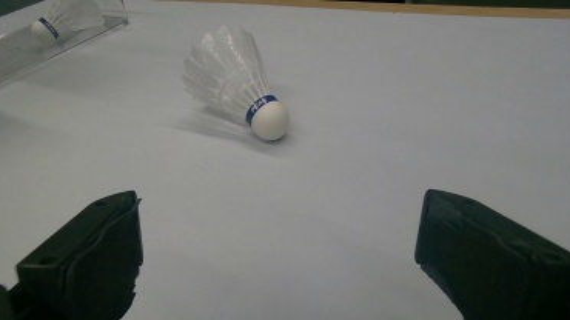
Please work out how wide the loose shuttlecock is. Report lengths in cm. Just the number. 4.7
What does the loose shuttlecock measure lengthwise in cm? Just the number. 7.4
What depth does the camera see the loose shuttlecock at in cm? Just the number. 22.0
